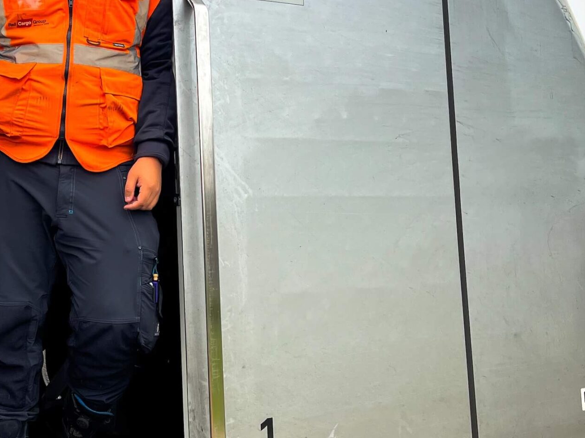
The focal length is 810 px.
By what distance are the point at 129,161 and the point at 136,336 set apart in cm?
47

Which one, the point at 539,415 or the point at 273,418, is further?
the point at 539,415

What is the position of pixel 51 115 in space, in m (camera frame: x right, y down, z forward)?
(-0.61, -0.26, 2.02)

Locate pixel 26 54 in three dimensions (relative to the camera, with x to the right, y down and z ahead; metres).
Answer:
(-0.68, -0.42, 2.02)

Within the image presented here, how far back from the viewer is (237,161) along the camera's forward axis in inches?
79.2

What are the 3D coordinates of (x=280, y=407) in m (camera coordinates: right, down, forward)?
(-0.03, 0.46, 2.02)

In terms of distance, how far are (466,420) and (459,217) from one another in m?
0.57

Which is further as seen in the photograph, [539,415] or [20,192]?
[539,415]

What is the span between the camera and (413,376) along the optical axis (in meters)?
2.26

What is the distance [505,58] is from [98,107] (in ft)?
4.19

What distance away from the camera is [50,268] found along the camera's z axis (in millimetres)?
2136

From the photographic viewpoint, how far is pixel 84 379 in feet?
7.27

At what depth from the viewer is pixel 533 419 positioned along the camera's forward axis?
8.17ft

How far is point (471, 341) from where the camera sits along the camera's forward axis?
2380 mm

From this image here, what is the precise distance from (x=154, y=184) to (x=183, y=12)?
451mm

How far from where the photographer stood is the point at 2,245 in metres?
2.04

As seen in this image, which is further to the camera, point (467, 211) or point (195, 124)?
point (467, 211)

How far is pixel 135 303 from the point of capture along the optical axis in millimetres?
2112

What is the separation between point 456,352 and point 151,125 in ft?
3.50

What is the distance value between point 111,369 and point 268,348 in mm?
466

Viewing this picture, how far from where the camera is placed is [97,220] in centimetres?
208
